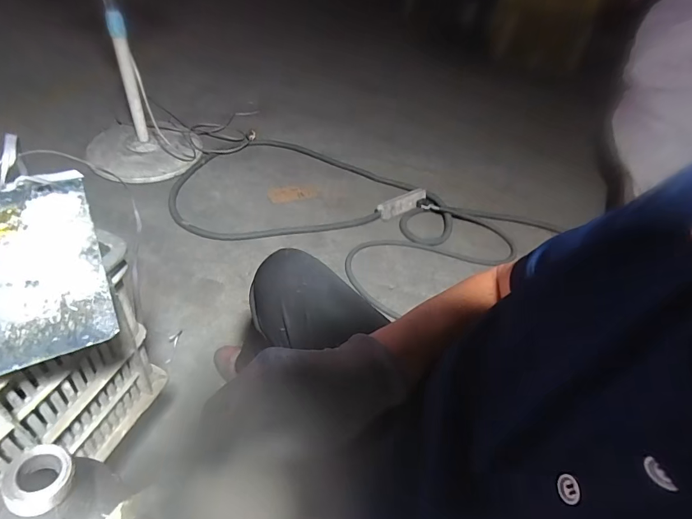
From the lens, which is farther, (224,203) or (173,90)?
(173,90)

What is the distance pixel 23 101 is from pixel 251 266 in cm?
152.8

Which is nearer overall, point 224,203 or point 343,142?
point 224,203

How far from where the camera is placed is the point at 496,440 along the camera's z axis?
22.5cm

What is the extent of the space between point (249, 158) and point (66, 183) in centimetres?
95.8

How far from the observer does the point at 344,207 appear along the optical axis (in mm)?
1272

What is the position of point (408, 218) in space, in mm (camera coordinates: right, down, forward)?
(187, -126, 1239)

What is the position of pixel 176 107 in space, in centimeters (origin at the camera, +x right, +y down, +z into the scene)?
(-65.1, -58.2, 151.2)

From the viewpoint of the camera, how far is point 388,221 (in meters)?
1.238

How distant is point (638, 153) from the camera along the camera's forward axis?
124.6 centimetres

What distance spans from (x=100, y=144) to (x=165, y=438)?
3.282 feet

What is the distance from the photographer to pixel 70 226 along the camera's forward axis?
393mm

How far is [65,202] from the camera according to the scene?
1.361 ft

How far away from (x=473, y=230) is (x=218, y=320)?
2.550 feet

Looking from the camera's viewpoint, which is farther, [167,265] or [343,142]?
[343,142]

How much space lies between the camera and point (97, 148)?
125.8 centimetres

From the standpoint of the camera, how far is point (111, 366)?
43.9 centimetres

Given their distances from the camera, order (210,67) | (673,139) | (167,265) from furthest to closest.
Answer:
(210,67)
(673,139)
(167,265)

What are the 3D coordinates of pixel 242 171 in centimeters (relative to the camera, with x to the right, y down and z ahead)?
(-34.5, -29.2, 132.2)

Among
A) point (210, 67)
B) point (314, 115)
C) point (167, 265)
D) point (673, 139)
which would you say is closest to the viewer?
point (167, 265)

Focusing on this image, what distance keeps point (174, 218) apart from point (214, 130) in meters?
0.459

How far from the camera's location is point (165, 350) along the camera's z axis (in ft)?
2.884

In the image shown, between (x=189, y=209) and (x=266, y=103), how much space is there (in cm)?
67.2
